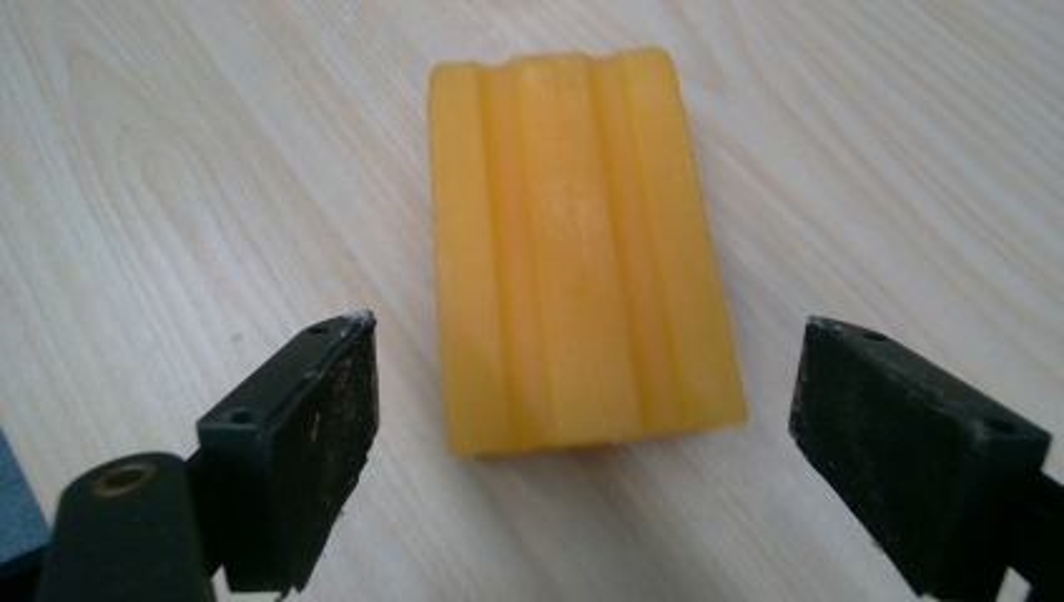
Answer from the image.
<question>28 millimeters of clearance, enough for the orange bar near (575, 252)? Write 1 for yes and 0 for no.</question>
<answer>0</answer>
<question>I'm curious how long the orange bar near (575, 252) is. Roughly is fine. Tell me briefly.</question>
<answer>The longest measurement of the orange bar near (575, 252) is around 105 millimeters.</answer>
